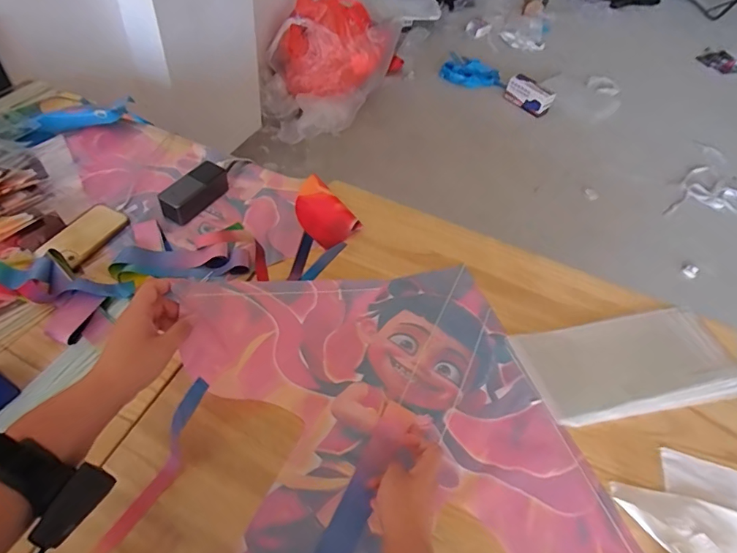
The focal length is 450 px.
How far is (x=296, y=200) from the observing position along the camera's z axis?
86.6 cm

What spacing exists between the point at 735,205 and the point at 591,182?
1.664 ft

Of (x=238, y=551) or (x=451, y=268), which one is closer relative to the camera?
(x=238, y=551)

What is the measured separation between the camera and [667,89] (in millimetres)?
2282

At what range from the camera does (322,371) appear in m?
0.661

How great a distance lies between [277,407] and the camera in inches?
23.83

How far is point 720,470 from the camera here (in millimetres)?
644

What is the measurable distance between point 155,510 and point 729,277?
1.846 meters

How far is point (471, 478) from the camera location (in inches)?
23.46

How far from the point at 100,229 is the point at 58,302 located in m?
0.158

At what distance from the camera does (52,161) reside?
812 millimetres

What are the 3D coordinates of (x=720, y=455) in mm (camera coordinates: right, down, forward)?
(479, 245, 655)

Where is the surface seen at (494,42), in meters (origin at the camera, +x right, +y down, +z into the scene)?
(0.673, -1.262, 2.496)

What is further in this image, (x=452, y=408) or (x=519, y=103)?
(x=519, y=103)

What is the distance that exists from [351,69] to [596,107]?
3.808 feet

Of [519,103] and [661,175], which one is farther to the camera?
[519,103]

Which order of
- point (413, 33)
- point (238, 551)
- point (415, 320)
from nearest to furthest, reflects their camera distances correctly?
point (238, 551)
point (415, 320)
point (413, 33)

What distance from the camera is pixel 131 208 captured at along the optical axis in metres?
0.809

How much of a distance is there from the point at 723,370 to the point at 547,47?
7.366 feet

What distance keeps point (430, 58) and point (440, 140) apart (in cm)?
62.0

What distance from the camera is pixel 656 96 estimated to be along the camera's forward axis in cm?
222.2

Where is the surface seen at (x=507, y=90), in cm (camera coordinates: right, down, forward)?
(62.9, -84.8, 211.5)

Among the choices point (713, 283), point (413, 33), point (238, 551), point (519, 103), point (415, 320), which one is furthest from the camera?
point (413, 33)
